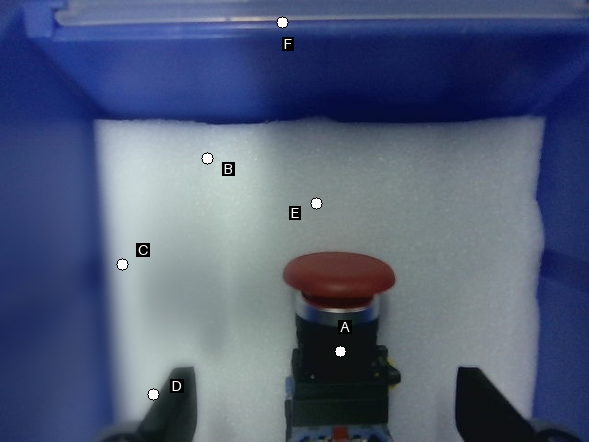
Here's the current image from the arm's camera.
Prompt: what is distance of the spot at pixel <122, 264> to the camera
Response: 6.6 in

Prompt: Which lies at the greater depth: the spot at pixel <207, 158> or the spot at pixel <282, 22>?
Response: The spot at pixel <207, 158>

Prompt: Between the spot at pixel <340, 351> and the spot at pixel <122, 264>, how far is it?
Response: 3.5 in

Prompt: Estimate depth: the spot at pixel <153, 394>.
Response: 6.8 in

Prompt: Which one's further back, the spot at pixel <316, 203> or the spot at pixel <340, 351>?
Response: The spot at pixel <316, 203>

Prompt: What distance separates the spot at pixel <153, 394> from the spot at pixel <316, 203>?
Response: 4.0 in

